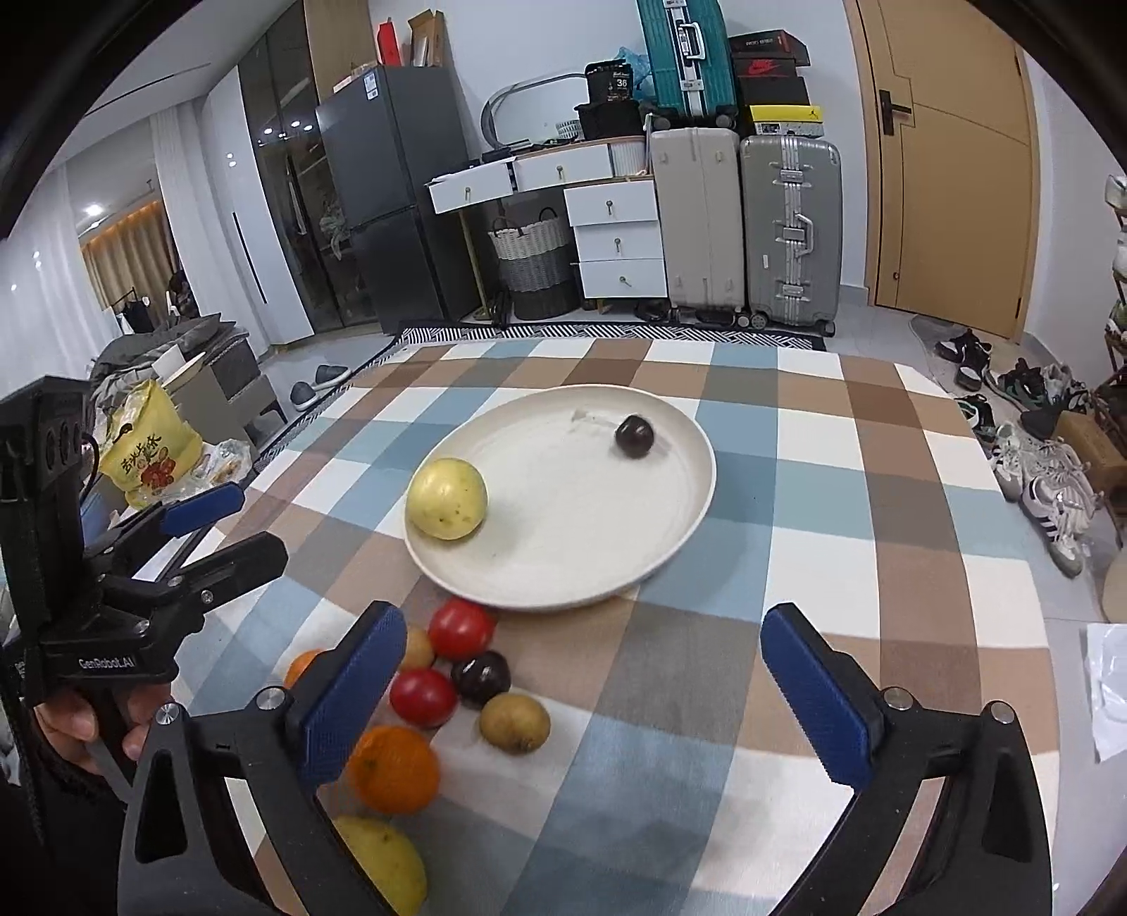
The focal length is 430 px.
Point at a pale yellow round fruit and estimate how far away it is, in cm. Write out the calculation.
Location: (448, 499)
Endpoints: (446, 457), (446, 541)
Span in pixels = 541 - 457 = 84 px
Actual span ≈ 5.1 cm
Depth = focal length · actual span / span in pixels = 430 · 5.1 / 84 = 26.1 cm
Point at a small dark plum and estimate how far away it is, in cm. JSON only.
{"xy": [634, 435], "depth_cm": 28.8}
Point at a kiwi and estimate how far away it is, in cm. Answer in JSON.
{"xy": [515, 723], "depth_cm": 15.5}
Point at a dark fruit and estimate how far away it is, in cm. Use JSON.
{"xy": [481, 678], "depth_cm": 17.5}
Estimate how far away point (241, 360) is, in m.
1.320
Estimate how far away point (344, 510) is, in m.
0.316
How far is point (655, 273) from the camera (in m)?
1.489
